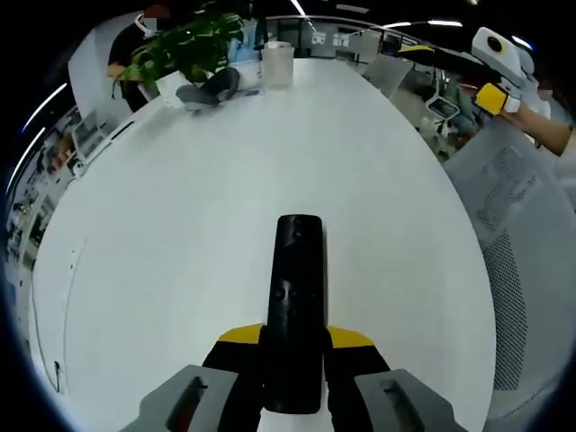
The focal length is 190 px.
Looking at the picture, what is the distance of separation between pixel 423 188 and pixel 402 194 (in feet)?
0.14

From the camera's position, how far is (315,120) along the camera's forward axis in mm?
281

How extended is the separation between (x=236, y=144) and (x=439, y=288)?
302mm

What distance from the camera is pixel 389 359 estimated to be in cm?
10.6

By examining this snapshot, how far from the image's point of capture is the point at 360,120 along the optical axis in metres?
0.29

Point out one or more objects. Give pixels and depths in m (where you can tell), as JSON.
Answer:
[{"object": "black remote control", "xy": [296, 306], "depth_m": 0.108}, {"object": "potted plant", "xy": [184, 46]}, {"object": "white desk", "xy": [181, 225], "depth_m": 0.169}]

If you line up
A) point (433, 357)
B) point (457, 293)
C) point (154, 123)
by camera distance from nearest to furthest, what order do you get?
point (433, 357) < point (457, 293) < point (154, 123)

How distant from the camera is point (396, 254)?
0.15 meters

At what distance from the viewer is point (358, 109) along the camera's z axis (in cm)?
32.3

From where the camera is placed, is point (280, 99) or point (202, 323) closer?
point (202, 323)

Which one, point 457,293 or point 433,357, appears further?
point 457,293

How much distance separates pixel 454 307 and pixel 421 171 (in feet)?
0.61

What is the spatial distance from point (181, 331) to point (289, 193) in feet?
0.53

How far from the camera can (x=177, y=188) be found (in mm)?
198

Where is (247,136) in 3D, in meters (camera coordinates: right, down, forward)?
(-0.078, -0.147, 0.254)

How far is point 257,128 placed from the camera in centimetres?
26.7

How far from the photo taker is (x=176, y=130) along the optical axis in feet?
0.98

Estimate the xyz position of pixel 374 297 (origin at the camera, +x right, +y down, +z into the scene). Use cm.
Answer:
(5.9, 4.9, 13.3)
